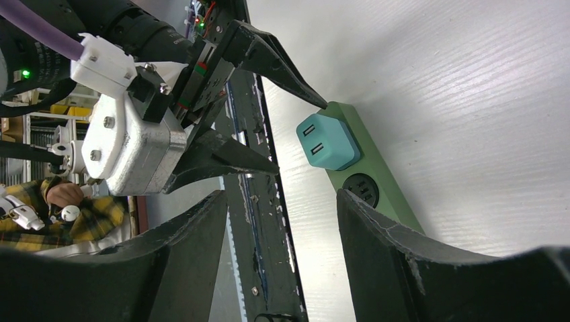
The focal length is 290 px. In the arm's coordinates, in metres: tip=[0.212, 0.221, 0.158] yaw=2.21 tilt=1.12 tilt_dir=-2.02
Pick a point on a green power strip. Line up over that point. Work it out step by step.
Green power strip: at (371, 166)
Going straight down, the gripper lands at: (393, 185)
Error right in the image ≈ -0.015 m
Error up in the image ≈ 0.017 m
Image right, in the arm's axes = (cos(yaw), sin(yaw)) = (cos(2.21), sin(2.21)) = (-0.597, 0.803)
Image up, in the arm's axes = (-sin(yaw), cos(yaw)) = (-0.803, -0.597)
Move = error right × image right + error up × image up = -0.015 × (-0.597, 0.803) + 0.017 × (-0.803, -0.597) = (-0.005, -0.022) m
Goal = tip + move = (0.212, 0.221) + (-0.005, -0.022) = (0.207, 0.199) m
Length of the move = √((-0.005)² + (-0.022)²) = 0.023 m
Lined up to begin with (within 0.02 m)? 0.023 ≥ 0.02, so no
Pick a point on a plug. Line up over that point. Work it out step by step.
Plug: at (331, 150)
Going straight down, the gripper lands at: (393, 185)
Error right in the image ≈ -0.022 m
Error up in the image ≈ 0.028 m
Image right, in the arm's axes = (cos(yaw), sin(yaw)) = (cos(2.21), sin(2.21)) = (-0.597, 0.803)
Image up, in the arm's axes = (-sin(yaw), cos(yaw)) = (-0.803, -0.597)
Move = error right × image right + error up × image up = -0.022 × (-0.597, 0.803) + 0.028 × (-0.803, -0.597) = (-0.009, -0.034) m
Goal = tip + move = (0.212, 0.221) + (-0.009, -0.034) = (0.203, 0.187) m
Length of the move = √((-0.009)² + (-0.034)²) = 0.035 m
Lined up to begin with (within 0.02 m)? 0.035 ≥ 0.02, so no
